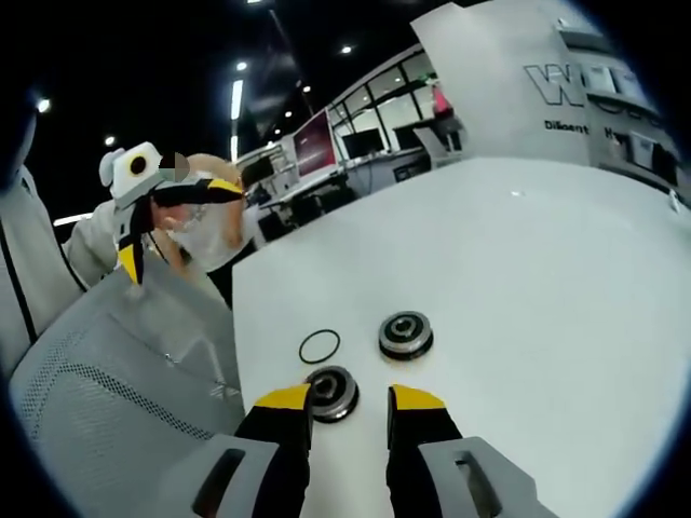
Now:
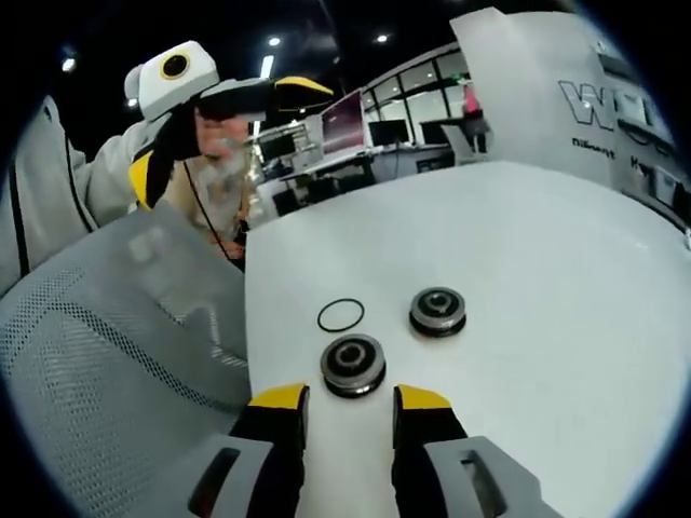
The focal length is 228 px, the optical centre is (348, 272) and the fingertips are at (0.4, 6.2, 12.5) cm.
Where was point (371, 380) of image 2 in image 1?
[344, 406]
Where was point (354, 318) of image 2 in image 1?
[331, 349]
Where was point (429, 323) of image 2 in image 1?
[396, 348]
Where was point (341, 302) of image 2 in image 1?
[319, 334]
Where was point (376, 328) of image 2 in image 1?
[350, 357]
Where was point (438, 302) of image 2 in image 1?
[404, 327]
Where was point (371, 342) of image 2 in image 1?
[343, 373]
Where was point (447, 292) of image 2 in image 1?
[412, 316]
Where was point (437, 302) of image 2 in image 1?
[403, 327]
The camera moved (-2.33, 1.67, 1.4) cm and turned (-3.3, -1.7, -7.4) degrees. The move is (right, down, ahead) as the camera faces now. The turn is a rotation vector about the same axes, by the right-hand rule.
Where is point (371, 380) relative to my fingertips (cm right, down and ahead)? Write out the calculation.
In image 1: (344, 406)
Lens distortion: too large to triangulate
Depth ≈ 12.6 cm
Right of the camera ≈ 1.4 cm
Down from the camera ≈ 6.5 cm
From the fingertips = (right, down, depth) − fingertips = (1.4, 6.5, 12.6) − (0.4, 6.2, 12.5) = (1.0, 0.3, 0.1) cm
Between the fingers? yes
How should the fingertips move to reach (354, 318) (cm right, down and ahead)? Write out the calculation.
In image 1: (331, 349)
Lens distortion: small
With the camera's turn undone = (331, 349) rotated by (3.3, 1.7, 7.4) degrees = (329, 332)
Disparity in x = 329 − 354 = -25 px
Pixels from centre = 329 − 348 = -19 px
Depth = (focal length × move right − pixels from centre × move ahead) / disparity = (228 × (-2.33) − (-19) × 1.4) / (-25) = (-531.24 − (-26.6)) / (-25) = -504.64 / (-25) = 20.2 cm
Right of the camera = (x − centre x) × depth / focal length = (354 − 348) × 20.2 / 228 = 0.5 cm
Down from the camera = (y − centre y) × depth / focal length = (318 − 272) × 20.2 / 228 = 4.1 cm
From the fingertips = (right, down, depth) − fingertips = (0.5, 4.1, 20.2) − (0.4, 6.2, 12.5) = (0.1, -2.1, 7.7) cm
Between the fingers? no
